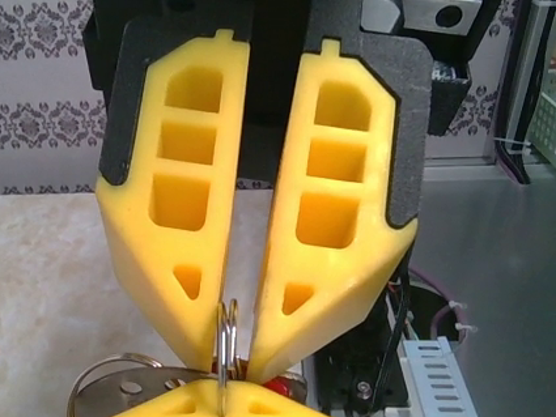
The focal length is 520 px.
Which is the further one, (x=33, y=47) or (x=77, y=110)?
(x=77, y=110)

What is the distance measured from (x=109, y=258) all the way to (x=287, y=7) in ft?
1.643

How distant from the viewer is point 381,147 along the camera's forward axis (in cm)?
10.0

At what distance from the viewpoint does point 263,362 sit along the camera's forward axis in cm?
8.7

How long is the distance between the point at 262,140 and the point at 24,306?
45.0cm

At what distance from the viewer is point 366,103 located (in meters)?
0.103

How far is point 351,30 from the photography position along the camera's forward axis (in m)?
0.108

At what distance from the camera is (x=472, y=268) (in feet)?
1.814

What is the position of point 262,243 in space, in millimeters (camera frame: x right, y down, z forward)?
(-19, 40, 590)

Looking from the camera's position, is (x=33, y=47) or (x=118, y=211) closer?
(x=118, y=211)

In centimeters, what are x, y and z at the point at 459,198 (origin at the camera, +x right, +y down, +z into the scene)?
(22.4, -1.3, 66.8)

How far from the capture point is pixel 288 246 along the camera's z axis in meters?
0.091

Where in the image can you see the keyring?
(228, 328)

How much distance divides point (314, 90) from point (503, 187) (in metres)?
0.648

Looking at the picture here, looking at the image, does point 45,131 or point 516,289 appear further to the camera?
point 45,131

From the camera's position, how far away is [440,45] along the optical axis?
136 mm

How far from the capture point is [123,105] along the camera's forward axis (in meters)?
0.098

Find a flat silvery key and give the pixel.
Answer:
(115,398)

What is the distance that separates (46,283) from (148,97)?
1.631 feet
